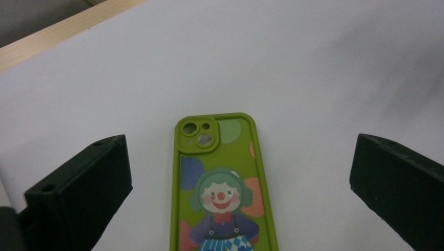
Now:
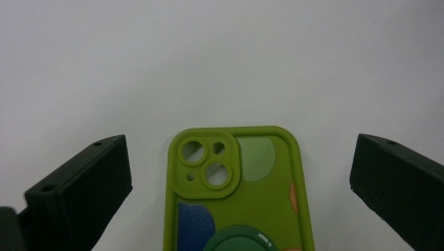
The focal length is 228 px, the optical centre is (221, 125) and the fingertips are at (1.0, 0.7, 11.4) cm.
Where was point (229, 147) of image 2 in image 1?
[212, 125]
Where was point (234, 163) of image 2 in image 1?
[215, 133]
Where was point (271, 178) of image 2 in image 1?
[239, 141]
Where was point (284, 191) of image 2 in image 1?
[246, 148]
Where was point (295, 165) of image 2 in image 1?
[253, 133]
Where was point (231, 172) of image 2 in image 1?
[214, 138]
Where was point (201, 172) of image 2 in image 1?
[195, 139]
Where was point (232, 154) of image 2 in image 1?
[214, 128]
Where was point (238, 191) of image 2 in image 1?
[218, 149]
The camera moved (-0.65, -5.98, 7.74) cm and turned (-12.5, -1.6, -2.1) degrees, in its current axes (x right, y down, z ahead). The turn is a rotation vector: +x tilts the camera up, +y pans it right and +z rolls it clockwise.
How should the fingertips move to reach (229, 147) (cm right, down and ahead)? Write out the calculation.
In image 1: (212, 125)
Lens distortion: small
With the camera's turn undone = (212, 125) rotated by (12.5, 1.6, 2.1) degrees = (219, 74)
Disparity in y = 74 - 147 = -73 px
Pixels from centre = 74 - 125 = -51 px
Depth = (focal length * move down - pixels from centre * move ahead) / disparity = (228 * (-5.98) - (-51) * 7.74) / (-73) = (-1363.44 - (-394.74)) / (-73) = -968.7 / (-73) = 13.3 cm
Right of the camera = (x - centre x) * depth / focal length = (229 - 221) * 13.3 / 228 = 0.5 cm
Down from the camera = (y - centre y) * depth / focal length = (147 - 125) * 13.3 / 228 = 1.3 cm
Offset = (right, down, depth) - fingertips = (0.5, 1.3, 13.3) - (1.0, 0.7, 11.4) = (-0.5, 0.6, 1.9) cm
Between the fingers? no
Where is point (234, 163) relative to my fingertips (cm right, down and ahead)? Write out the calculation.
In image 1: (215, 133)
Lens distortion: small
With the camera's turn undone = (215, 133) rotated by (12.5, 1.6, 2.1) degrees = (222, 83)
Disparity in y = 83 - 163 = -80 px
Pixels from centre = 83 - 125 = -42 px
Depth = (focal length * move down - pixels from centre * move ahead) / disparity = (228 * (-5.98) - (-42) * 7.74) / (-80) = (-1363.44 - (-325.08)) / (-80) = -1038.36 / (-80) = 13.0 cm
Right of the camera = (x - centre x) * depth / focal length = (234 - 221) * 13.0 / 228 = 0.7 cm
Down from the camera = (y - centre y) * depth / focal length = (163 - 125) * 13.0 / 228 = 2.2 cm
Offset = (right, down, depth) - fingertips = (0.7, 2.2, 13.0) - (1.0, 0.7, 11.4) = (-0.3, 1.5, 1.6) cm
Between the fingers? no
